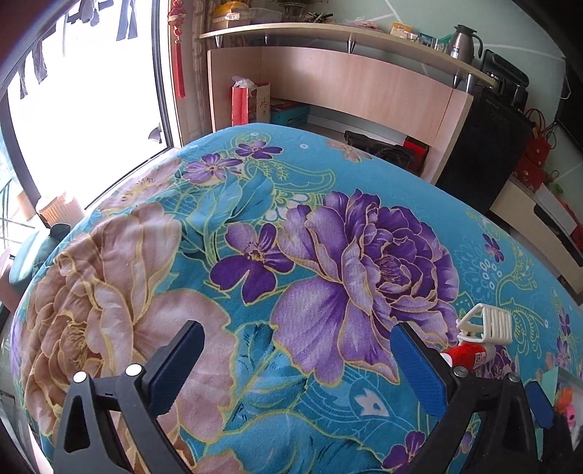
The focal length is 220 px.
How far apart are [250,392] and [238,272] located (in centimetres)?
9.1

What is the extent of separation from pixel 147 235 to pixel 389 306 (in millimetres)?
224

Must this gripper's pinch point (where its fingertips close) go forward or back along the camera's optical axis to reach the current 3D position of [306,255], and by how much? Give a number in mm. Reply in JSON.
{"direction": "forward", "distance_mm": 59}

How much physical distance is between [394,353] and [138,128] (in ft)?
5.81

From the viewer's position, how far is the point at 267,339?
0.15m

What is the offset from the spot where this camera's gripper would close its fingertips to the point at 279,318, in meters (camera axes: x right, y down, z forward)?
(-0.012, 0.010, 0.027)

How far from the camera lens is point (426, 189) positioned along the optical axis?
28.4 cm

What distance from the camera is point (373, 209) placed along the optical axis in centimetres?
24.0

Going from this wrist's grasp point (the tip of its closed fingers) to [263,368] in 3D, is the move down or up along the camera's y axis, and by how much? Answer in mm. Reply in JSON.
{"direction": "down", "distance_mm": 39}

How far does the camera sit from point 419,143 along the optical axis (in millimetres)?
1076

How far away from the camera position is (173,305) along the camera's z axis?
15.1cm

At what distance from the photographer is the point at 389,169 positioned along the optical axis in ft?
0.99

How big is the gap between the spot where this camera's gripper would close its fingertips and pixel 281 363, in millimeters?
38

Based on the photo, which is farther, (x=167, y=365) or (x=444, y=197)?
(x=444, y=197)

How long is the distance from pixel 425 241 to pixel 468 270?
0.06m

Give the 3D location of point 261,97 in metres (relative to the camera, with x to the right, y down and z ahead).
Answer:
(-0.188, -0.880, 0.994)

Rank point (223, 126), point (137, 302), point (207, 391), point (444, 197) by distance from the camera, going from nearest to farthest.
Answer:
point (207, 391) → point (137, 302) → point (444, 197) → point (223, 126)

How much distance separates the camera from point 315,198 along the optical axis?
0.784ft

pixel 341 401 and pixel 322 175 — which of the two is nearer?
pixel 341 401

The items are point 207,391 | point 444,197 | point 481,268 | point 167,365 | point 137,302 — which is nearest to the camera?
point 167,365

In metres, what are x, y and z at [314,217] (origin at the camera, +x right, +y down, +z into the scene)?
(0.018, -0.039, 0.219)

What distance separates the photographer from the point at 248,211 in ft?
0.70

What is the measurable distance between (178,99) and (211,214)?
1.25m

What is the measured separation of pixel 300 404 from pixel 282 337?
0.05 metres

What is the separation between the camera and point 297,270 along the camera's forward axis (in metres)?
0.18

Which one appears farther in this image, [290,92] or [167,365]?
[290,92]

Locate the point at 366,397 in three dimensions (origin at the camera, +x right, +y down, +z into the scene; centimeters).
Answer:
(4.8, 9.6, 12.6)
